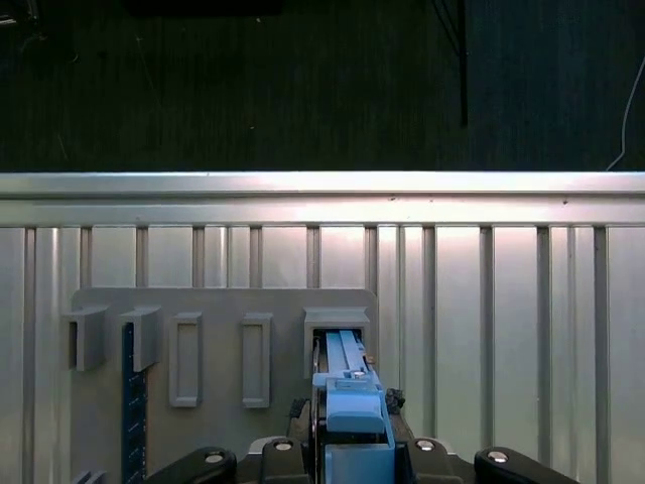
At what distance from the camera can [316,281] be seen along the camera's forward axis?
0.275 m

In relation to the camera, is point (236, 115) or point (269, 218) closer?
point (269, 218)

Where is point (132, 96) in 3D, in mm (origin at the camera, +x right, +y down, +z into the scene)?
(-507, -400, 1053)

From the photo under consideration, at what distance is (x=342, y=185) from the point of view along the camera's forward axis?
0.275 m

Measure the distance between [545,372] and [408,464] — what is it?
0.715 feet

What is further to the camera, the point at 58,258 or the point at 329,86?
the point at 329,86

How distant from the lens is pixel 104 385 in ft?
0.869

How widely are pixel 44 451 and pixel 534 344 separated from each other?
345 millimetres

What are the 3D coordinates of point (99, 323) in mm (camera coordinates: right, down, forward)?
(-146, 50, 259)

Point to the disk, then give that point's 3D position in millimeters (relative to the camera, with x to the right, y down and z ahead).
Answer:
(345, 387), at (7, 47, 131)

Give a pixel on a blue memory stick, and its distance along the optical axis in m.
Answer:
[129,404], 0.245 m

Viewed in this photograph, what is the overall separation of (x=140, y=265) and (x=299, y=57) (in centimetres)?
94.3

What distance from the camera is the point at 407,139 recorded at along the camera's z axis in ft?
3.466

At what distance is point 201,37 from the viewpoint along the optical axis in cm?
105.6

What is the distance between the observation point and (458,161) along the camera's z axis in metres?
1.058

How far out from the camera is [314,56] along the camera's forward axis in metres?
1.061

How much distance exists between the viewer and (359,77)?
1.061 meters

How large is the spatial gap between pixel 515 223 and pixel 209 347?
0.738 ft
